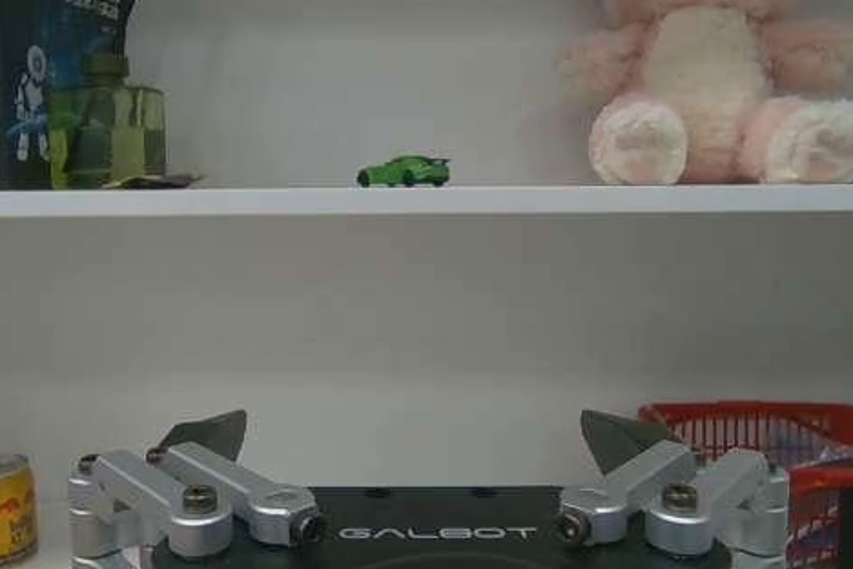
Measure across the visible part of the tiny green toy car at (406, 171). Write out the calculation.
Physical size ≈ 7.6 cm
Edges: (359, 171), (449, 171)
Apparent size = 449 - 359 = 90 px
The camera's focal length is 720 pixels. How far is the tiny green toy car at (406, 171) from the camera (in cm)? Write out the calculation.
Depth = focal length · physical size / apparent size = 720 · 7.6 / 90 = 60.8 cm
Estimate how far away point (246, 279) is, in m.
0.757
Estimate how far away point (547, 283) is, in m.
0.747
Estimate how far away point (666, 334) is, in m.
0.749
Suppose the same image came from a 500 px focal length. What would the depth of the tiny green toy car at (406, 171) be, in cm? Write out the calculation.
Depth = focal length · physical size / apparent size = 500 · 7.6 / 90 = 42.2 cm
